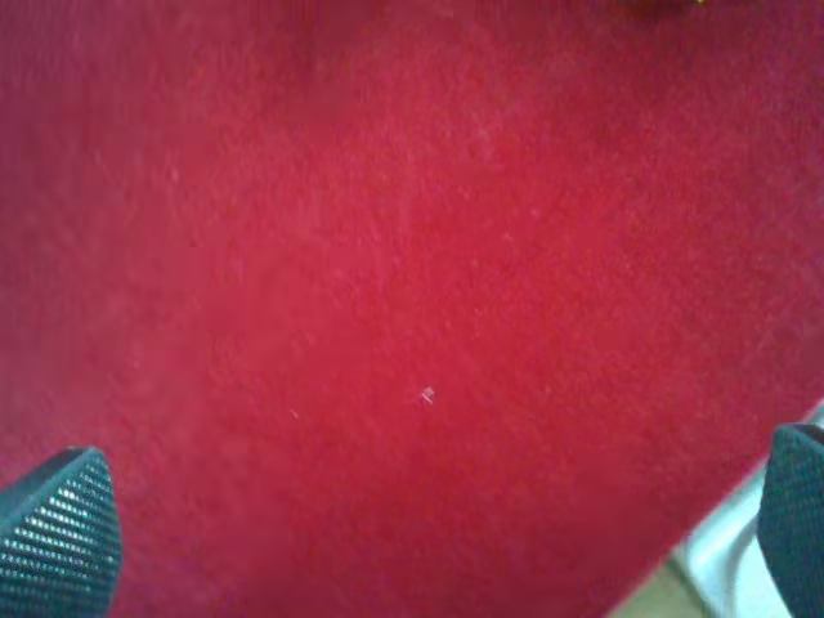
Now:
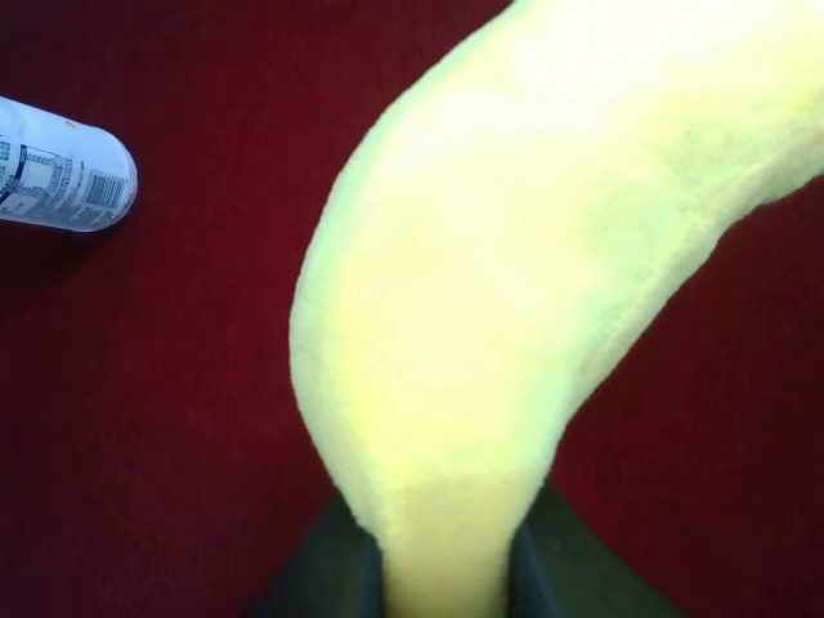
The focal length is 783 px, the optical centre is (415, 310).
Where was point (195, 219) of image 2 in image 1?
out of view
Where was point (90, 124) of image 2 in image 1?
out of view
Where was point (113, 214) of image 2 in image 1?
out of view
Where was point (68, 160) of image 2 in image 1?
out of view
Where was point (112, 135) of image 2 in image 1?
out of view
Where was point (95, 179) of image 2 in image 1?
out of view
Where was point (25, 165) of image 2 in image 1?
out of view
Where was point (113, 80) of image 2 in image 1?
out of view
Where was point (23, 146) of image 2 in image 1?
out of view
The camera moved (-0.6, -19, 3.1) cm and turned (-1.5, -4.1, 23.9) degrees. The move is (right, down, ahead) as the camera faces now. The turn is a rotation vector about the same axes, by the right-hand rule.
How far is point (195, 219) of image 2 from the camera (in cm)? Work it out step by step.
In image 1: out of view, so can't triangulate
Depth by eye ≈ 36.7 cm
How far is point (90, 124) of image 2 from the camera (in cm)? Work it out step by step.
In image 1: out of view, so can't triangulate
Depth by eye ≈ 37.8 cm
